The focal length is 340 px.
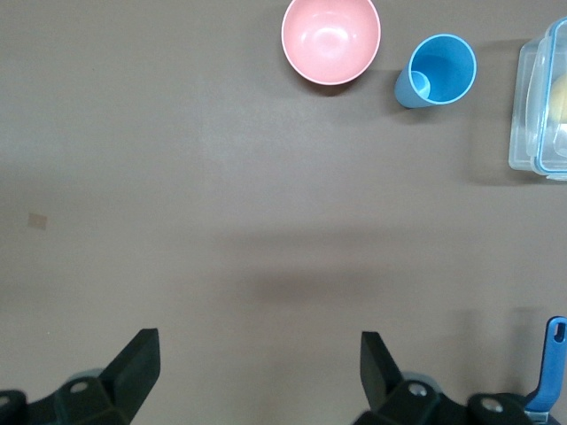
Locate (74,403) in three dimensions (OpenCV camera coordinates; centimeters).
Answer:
(-6.1, 5.5, 9.8)

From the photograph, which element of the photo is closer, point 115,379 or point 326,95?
point 115,379

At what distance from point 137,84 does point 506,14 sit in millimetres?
568

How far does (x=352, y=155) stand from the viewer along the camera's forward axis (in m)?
0.538

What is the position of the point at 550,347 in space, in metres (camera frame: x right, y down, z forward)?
(0.374, 0.189, 0.479)

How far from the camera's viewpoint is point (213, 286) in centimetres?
56.8

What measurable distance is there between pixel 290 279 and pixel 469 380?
358 millimetres

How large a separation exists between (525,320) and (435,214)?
0.790 feet

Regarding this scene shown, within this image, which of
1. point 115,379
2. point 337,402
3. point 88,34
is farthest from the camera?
point 337,402

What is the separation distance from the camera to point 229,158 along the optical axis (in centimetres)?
54.1

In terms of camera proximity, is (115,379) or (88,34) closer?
(115,379)

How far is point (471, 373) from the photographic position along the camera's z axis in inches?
22.93

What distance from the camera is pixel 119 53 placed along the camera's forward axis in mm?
523

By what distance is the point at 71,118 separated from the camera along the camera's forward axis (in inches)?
21.13

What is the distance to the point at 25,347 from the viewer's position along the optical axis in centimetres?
58.9

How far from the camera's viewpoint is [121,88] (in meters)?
0.530

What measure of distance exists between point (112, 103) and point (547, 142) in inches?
25.45

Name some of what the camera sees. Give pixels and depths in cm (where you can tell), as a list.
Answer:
- blue cup [438,71]: 48.3 cm
- clear plastic box [540,97]
- pink bowl [330,38]: 50.6 cm
